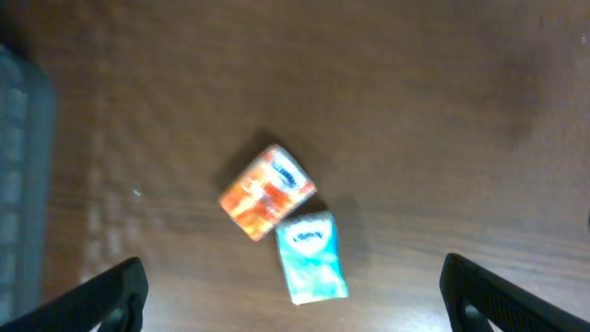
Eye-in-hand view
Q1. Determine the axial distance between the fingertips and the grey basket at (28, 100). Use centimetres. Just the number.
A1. 20.0

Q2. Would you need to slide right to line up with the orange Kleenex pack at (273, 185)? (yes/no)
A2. no

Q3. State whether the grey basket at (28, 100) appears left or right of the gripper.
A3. left

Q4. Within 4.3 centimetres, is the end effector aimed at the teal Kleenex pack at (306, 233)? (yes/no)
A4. no

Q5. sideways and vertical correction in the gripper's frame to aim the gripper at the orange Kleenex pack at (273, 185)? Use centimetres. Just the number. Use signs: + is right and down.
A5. -2.0, 6.2

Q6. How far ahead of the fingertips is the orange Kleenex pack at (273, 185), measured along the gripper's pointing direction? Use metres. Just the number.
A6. 0.165

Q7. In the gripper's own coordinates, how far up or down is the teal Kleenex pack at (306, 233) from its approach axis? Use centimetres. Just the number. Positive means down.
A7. 9.8

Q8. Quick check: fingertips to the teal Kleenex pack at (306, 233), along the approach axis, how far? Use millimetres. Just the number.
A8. 142

